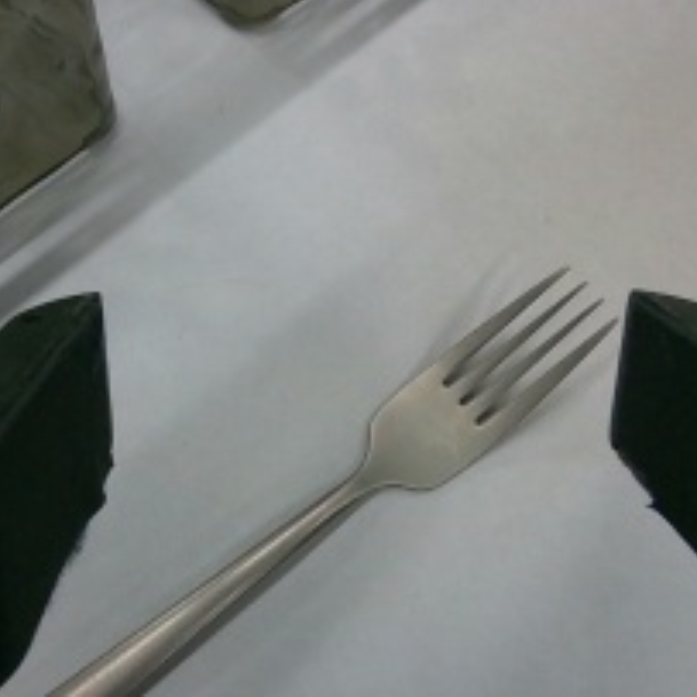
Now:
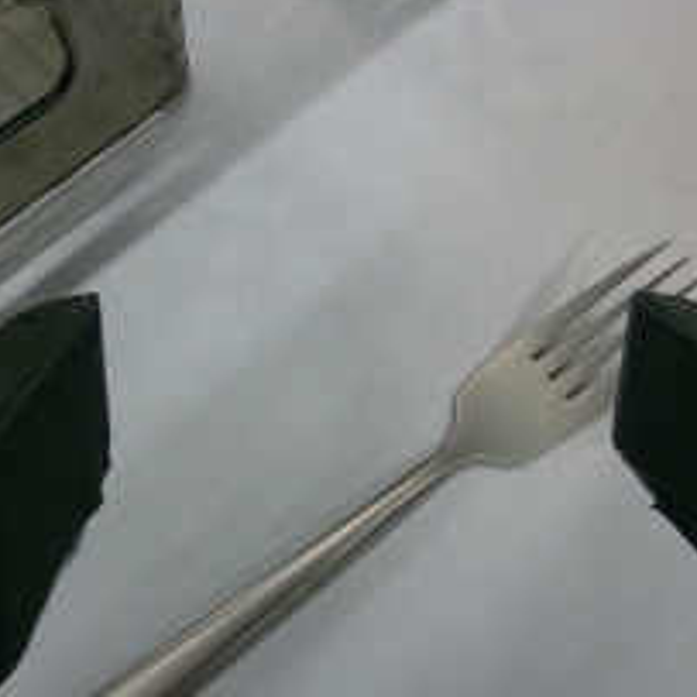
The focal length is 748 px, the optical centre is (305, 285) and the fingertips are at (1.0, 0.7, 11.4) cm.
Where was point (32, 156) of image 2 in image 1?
out of view
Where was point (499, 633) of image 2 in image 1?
[412, 654]
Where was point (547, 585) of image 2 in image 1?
[459, 605]
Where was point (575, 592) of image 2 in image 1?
[486, 611]
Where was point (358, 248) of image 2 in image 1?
[278, 280]
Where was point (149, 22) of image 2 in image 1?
[73, 63]
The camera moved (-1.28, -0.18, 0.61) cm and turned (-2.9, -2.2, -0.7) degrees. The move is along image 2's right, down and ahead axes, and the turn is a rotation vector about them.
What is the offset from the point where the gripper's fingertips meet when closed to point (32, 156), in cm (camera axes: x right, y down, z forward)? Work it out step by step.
In image 1: out of view, so can't triangulate
Estimated depth ≈ 17.0 cm
Right of the camera = (x − centre x) × depth ÷ focal length = (32 − 305) × 17.0 ÷ 748 = -6.2 cm
Down from the camera = (y − centre y) × depth ÷ focal length = (156 − 285) × 17.0 ÷ 748 = -2.9 cm
From the fingertips = (right, down, depth) − fingertips = (-6.2, -2.9, 17.0) − (1.0, 0.7, 11.4) = (-7.2, -3.6, 5.6) cm
Between the fingers? no
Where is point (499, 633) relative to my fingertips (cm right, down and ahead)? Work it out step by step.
In image 1: (412, 654)
Lens distortion: small
Corrected for the turn = (412, 654) rotated by (2.9, 2.2, 0.7) degrees = (434, 612)
Shift in x = 434 − 499 = -65 px
Pixels from centre = 434 − 305 = 129 px
Depth = (focal length × move right − pixels from centre × move ahead) ÷ shift = (748 × (-1.28) − 129 × 0.61) ÷ (-65) = (-957.44 − 78.69) ÷ (-65) = -1036.13 ÷ (-65) = 15.9 cm
Right of the camera = (x − centre x) × depth ÷ focal length = (499 − 305) × 15.9 ÷ 748 = 4.1 cm
Down from the camera = (y − centre y) × depth ÷ focal length = (633 − 285) × 15.9 ÷ 748 = 7.4 cm
From the fingertips = (right, down, depth) − fingertips = (4.1, 7.4, 15.9) − (1.0, 0.7, 11.4) = (3.1, 6.7, 4.5) cm
Between the fingers? no
